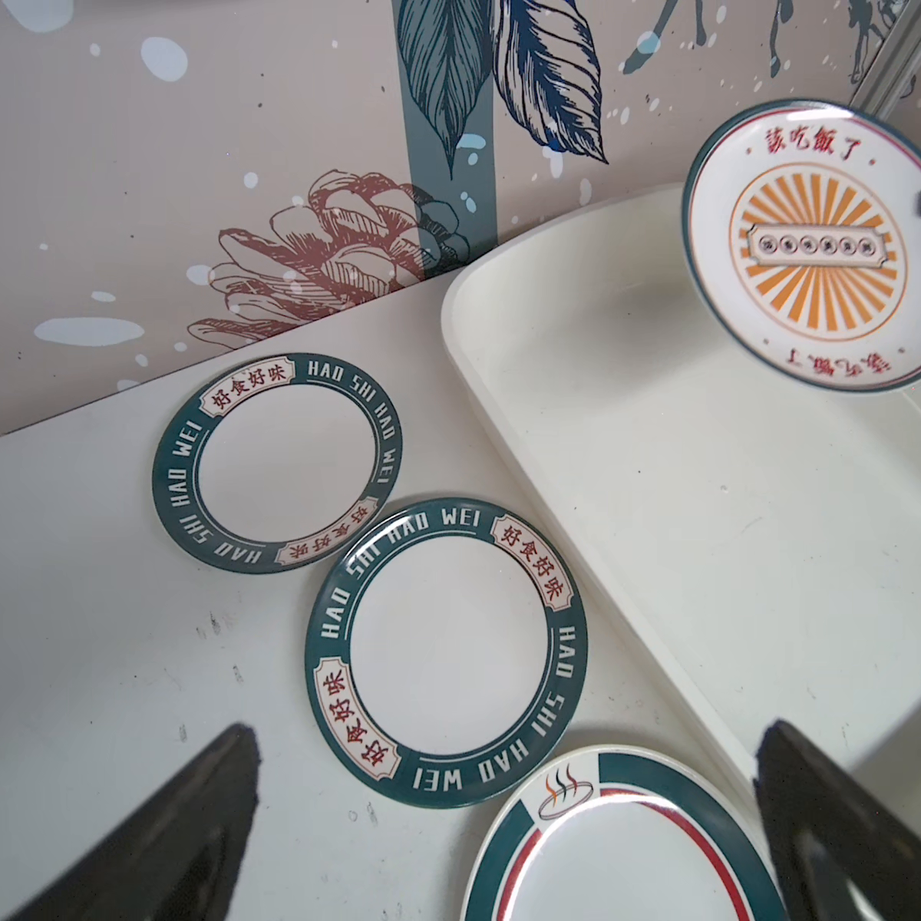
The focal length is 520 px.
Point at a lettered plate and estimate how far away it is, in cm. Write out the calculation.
Location: (840, 282)
Opposite edges: (760, 106), (891, 388)
Size in the image = sqrt((891 - 760)**2 + (388 - 106)**2) = 311 px
Actual size ~ 17.9 cm
Distance from the camera = focal length * actual size / size in the image = 520 * 17.9 / 311 = 29.9 cm
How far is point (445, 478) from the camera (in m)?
0.40
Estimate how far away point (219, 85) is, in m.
0.34
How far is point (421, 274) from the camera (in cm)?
52.9
